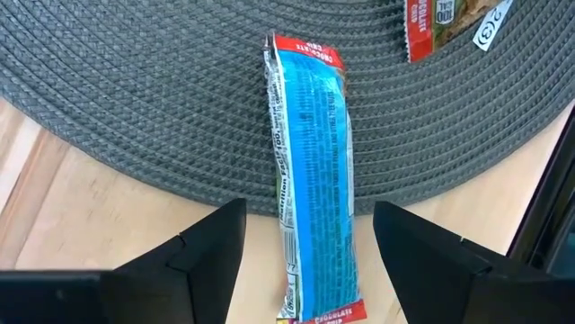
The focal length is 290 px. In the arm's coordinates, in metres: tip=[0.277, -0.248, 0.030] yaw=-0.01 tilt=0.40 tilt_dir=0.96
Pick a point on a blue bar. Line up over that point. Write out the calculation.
Blue bar: at (310, 171)
Going straight down, the gripper lands at: (309, 211)
Gap right in the image: about 0.000 m
Gap up in the image: about 0.016 m
Image right, in the arm's axes = (cos(yaw), sin(yaw)) = (cos(-0.01), sin(-0.01)) = (1.000, -0.010)
Image up, in the arm's axes = (-sin(yaw), cos(yaw)) = (0.010, 1.000)
Move = gap right * image right + gap up * image up = 0.000 * (1.000, -0.010) + 0.016 * (0.010, 1.000) = (0.000, 0.016) m
New position = tip + move = (0.277, -0.248) + (0.000, 0.016) = (0.277, -0.232) m
Length of the move = sqrt(0.000^2 + 0.016^2) = 0.016 m
Already lined up (within 0.02 m)? 0.016 < 0.02, so yes
